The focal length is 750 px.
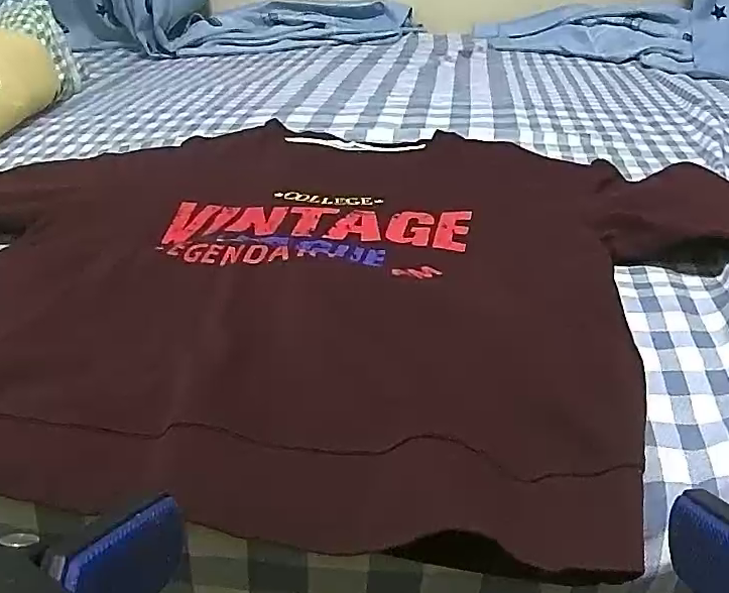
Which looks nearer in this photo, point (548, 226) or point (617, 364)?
point (617, 364)

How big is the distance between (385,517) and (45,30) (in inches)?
48.34

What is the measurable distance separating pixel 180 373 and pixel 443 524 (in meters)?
0.206

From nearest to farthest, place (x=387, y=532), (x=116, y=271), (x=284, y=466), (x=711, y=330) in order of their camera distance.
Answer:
(x=387, y=532)
(x=284, y=466)
(x=711, y=330)
(x=116, y=271)

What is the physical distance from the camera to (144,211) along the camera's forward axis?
0.736 m

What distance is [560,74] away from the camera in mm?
1295

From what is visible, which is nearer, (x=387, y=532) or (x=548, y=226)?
(x=387, y=532)

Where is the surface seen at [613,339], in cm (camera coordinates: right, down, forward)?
(15.7, 2.7, 46.0)

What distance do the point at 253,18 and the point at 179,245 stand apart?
1.148m

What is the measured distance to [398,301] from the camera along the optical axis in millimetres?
529

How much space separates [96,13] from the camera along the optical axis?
1671 millimetres

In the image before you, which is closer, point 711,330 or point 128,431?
point 128,431

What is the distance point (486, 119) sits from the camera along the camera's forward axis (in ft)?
3.352

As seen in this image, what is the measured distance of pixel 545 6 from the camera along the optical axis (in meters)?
1.661

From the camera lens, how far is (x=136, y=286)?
22.18 inches

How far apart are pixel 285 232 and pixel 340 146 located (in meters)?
0.253

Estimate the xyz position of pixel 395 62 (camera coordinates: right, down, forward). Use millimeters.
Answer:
(55, -448, 1394)

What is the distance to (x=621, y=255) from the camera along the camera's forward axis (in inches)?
23.47

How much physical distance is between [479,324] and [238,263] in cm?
20.3

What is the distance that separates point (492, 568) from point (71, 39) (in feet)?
5.862

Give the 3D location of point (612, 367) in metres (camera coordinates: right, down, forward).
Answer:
(0.147, 0.042, 0.431)

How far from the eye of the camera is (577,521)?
34.1 cm

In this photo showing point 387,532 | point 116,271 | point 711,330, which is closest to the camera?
point 387,532
